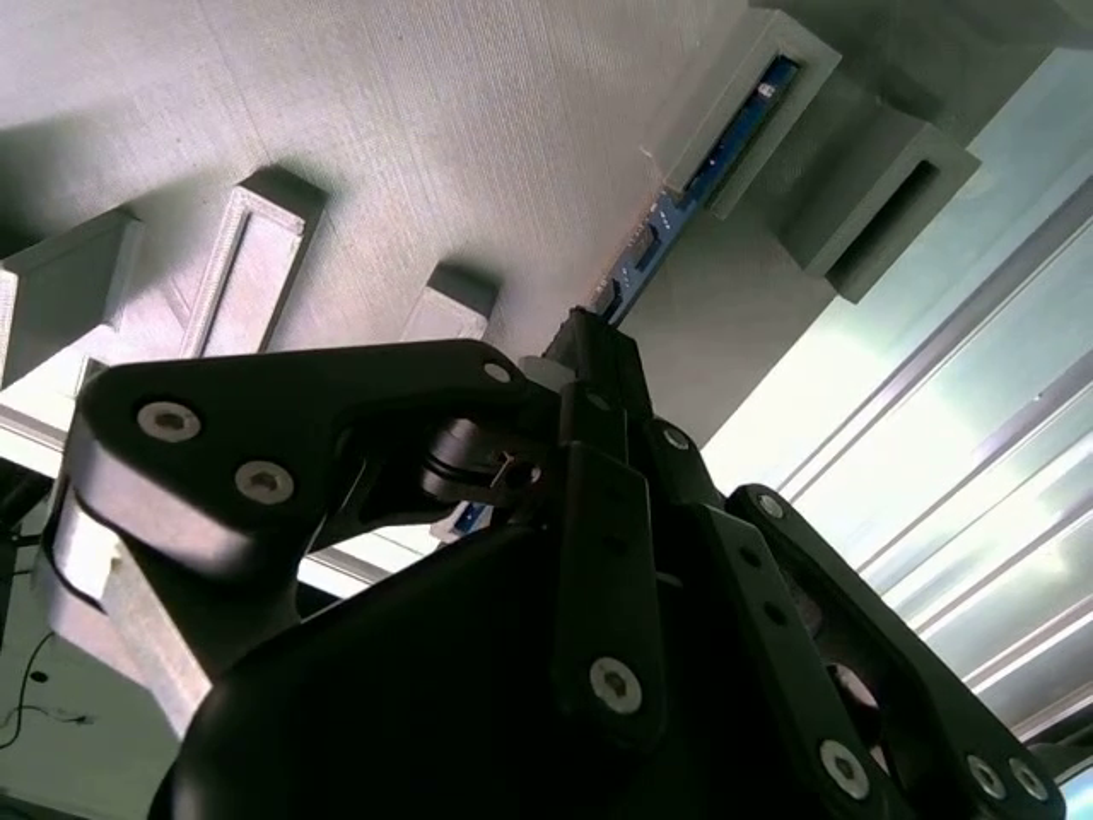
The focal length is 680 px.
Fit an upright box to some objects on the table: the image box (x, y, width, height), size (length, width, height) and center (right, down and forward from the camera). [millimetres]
gray plastic slot holder: [646, 9, 194, 210]; [34, 17, 27]; [37, -61, 136] mm
gray plastic slot holder: [779, 106, 200, 196]; [34, 16, 27]; [68, -46, 145] mm

